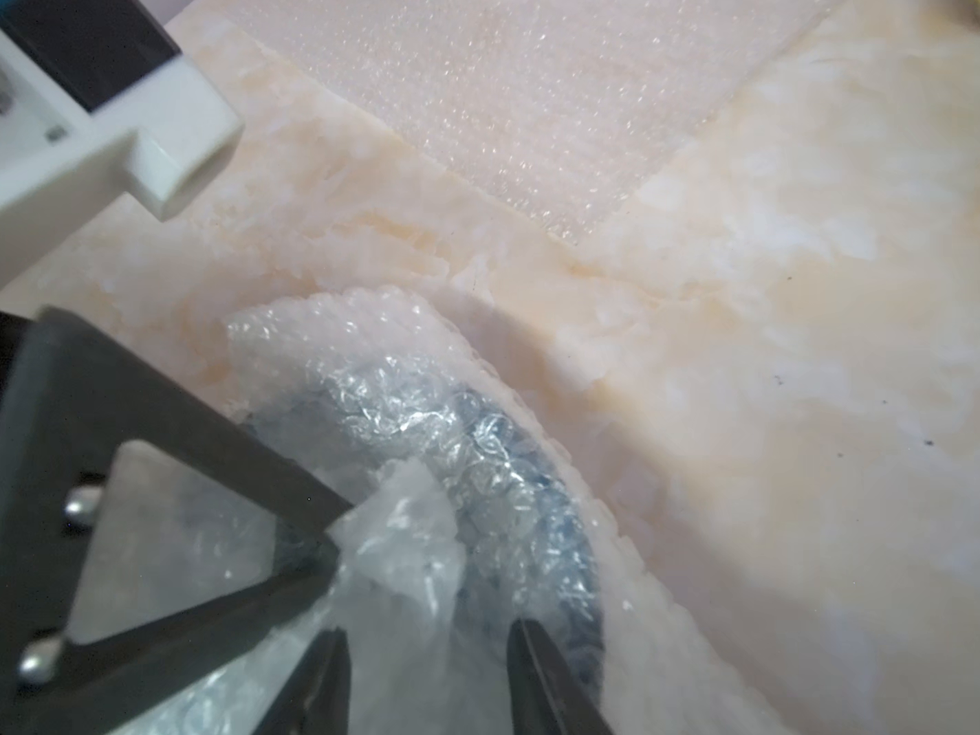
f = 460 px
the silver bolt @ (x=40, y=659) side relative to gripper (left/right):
Left
